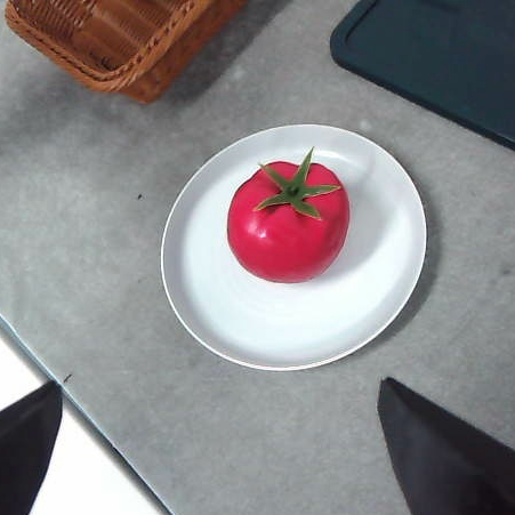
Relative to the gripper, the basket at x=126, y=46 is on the left.
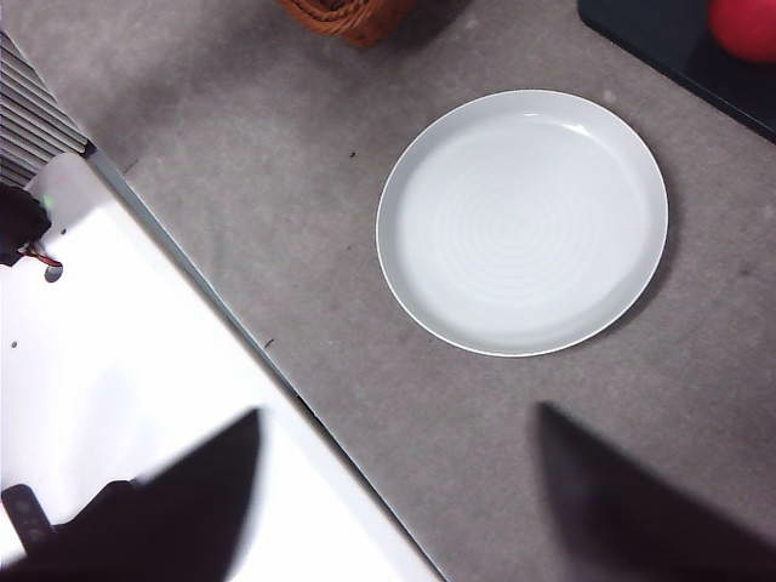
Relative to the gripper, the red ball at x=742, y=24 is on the right.
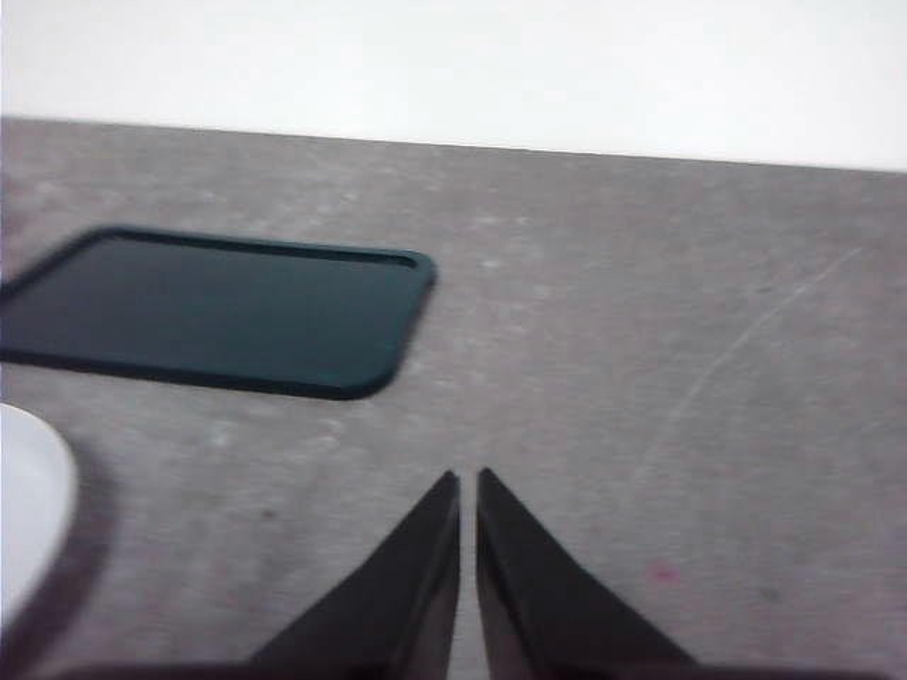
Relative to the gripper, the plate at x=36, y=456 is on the left.
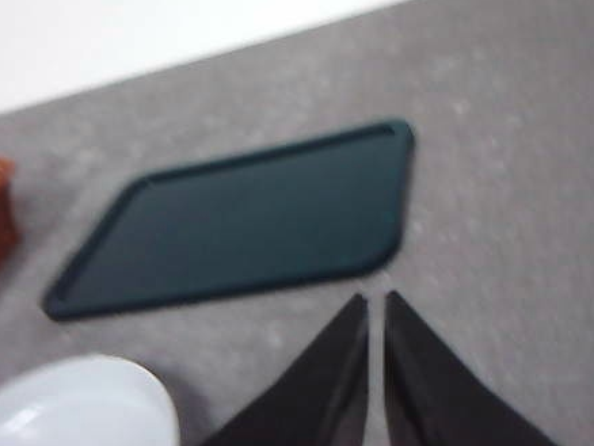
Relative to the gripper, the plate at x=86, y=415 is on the left.
